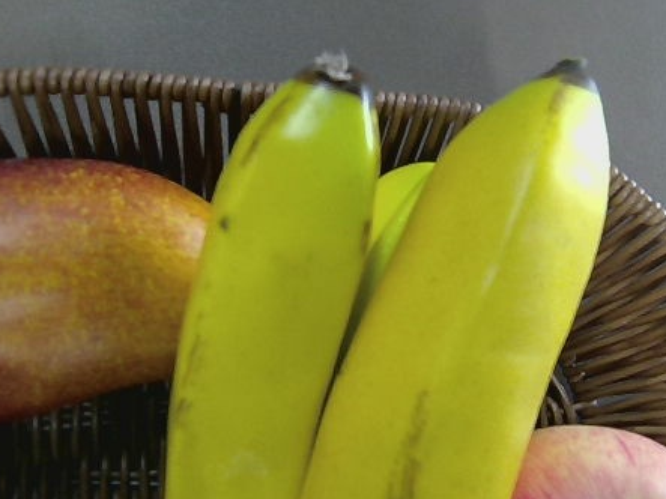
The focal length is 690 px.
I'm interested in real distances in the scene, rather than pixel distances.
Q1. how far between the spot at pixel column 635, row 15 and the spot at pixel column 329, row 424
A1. Roughly 0.206 meters.

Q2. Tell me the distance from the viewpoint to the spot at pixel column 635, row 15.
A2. 0.259 meters or so.

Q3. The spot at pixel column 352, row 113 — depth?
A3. Looks like 0.141 meters.

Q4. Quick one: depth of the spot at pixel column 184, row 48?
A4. Estimated at 0.236 meters.

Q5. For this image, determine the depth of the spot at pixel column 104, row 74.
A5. About 0.187 meters.

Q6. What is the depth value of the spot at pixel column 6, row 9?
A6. It's roughly 0.231 meters from the lens.

